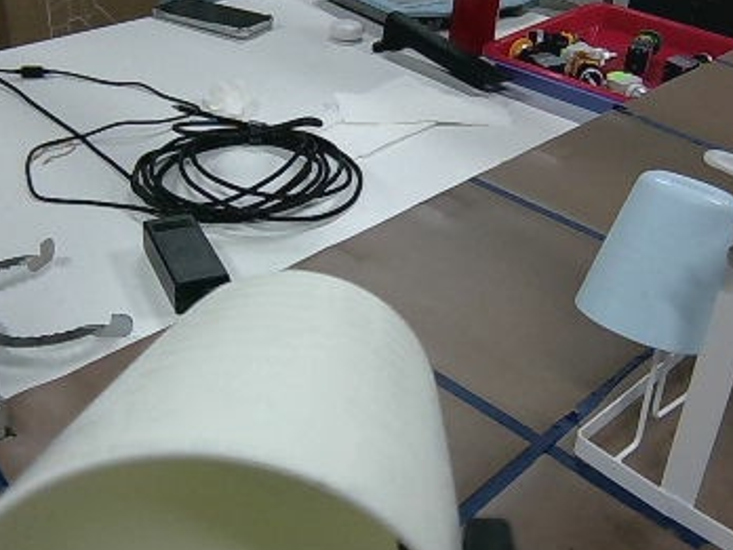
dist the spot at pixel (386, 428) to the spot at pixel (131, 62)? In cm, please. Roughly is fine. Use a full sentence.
distance from the spot at pixel (386, 428) to the spot at pixel (131, 62) is roughly 116cm
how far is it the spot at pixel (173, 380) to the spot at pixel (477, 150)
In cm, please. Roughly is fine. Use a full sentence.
The straight-line distance between the spot at pixel (173, 380) and the spot at pixel (477, 150) is 96cm.
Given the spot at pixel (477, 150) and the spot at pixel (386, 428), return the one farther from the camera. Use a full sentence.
Between the spot at pixel (477, 150) and the spot at pixel (386, 428), the object deeper in the scene is the spot at pixel (477, 150).
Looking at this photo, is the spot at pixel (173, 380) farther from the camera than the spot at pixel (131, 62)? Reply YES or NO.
NO
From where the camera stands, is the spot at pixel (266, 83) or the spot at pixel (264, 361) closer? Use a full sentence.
In the depth comparison of the spot at pixel (266, 83) and the spot at pixel (264, 361), the closer one is the spot at pixel (264, 361).
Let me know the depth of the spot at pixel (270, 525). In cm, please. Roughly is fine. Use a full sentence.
In this image, the depth of the spot at pixel (270, 525) is roughly 18cm.
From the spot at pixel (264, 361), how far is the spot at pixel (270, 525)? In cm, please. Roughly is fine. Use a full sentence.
The vector from the spot at pixel (264, 361) to the spot at pixel (270, 525) has a length of 5cm.
